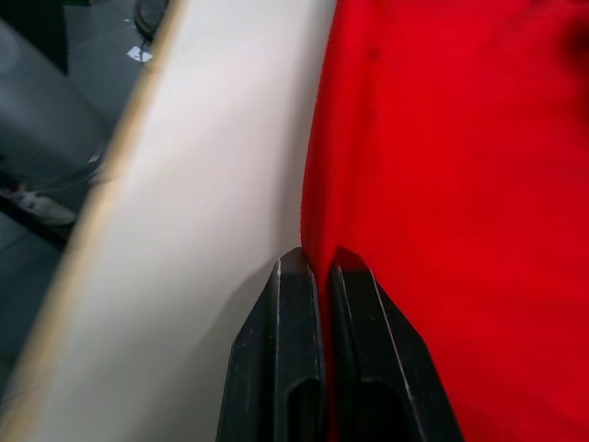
| lens-to-pixel column 212, row 279 distance | 0.105 m. |
| direct distance pixel column 441, row 274–pixel column 499, row 55 | 0.105 m. |
| pixel column 68, row 180-pixel column 441, row 274 closer to camera | Pixel column 441, row 274. |
| depth to pixel column 249, row 342 | 0.064 m. |
| pixel column 217, row 293 depth from viewpoint | 0.103 m. |
| pixel column 335, row 256 or pixel column 499, row 55 farther away | Pixel column 499, row 55. |
| true distance pixel column 68, row 180 to pixel column 249, row 342 | 0.379 m. |
